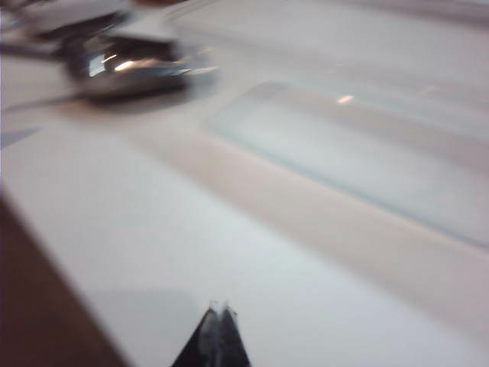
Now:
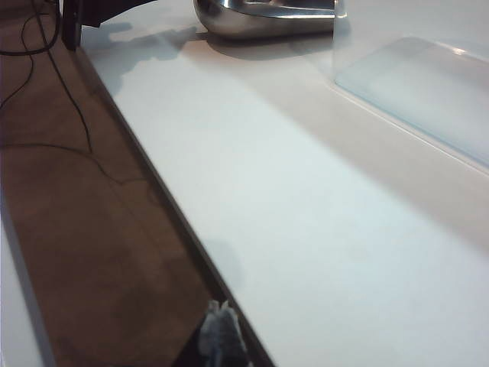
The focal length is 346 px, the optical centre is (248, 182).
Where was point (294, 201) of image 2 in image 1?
[165, 246]
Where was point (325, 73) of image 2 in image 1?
[196, 121]
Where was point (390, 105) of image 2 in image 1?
[251, 143]
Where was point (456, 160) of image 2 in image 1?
[303, 184]
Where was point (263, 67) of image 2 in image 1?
[139, 122]
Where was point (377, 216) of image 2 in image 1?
[238, 246]
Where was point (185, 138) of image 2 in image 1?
[59, 202]
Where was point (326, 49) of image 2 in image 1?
[198, 98]
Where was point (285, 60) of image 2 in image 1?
[160, 113]
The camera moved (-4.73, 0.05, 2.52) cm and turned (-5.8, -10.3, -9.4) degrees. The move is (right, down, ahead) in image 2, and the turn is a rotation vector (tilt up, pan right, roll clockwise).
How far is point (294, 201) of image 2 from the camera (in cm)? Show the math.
Same point in image 1: (165, 246)
Lens distortion: small
Corrected for the turn = (165, 246) rotated by (5.8, 10.3, 9.4) degrees = (223, 200)
Parallax in x = 223 - 294 = -71 px
Pixels from centre = 223 - 248 = -25 px
Depth = (focal length × move right - pixels from centre × move ahead) / parallax = (346 × (-4.73) - (-25) × 2.52) / (-71) = (-1636.58 - (-63)) / (-71) = -1573.58 / (-71) = 22.2 cm
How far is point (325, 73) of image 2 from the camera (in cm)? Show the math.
Same point in image 1: (196, 121)
Lens distortion: small
Corrected for the turn = (196, 121) rotated by (5.8, 10.3, 9.4) degrees = (272, 82)
Parallax in x = 272 - 325 = -53 px
Pixels from centre = 272 - 248 = 24 px
Depth = (focal length × move right - pixels from centre × move ahead) / parallax = (346 × (-4.73) - 24 × 2.52) / (-53) = (-1636.58 - 60.48) / (-53) = -1697.06 / (-53) = 32.0 cm
